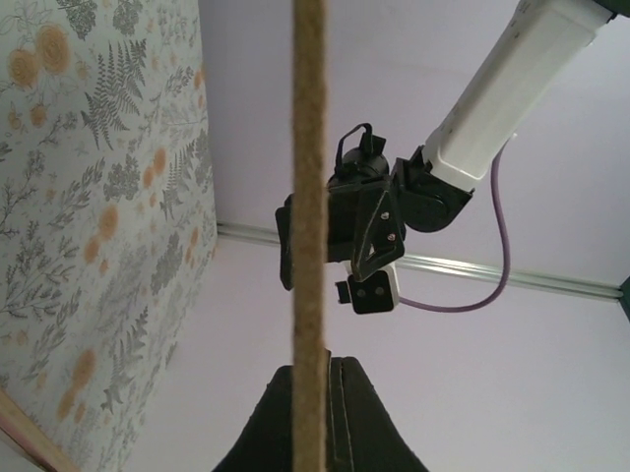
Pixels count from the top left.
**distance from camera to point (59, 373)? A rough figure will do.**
About 43 cm

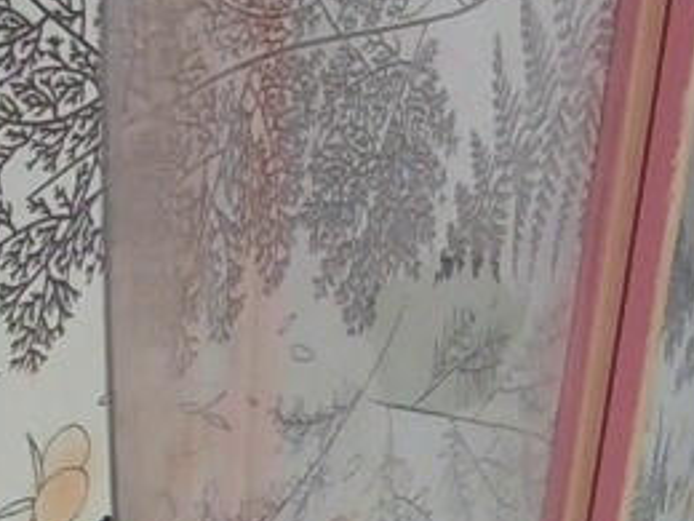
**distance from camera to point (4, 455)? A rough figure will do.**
About 14 cm

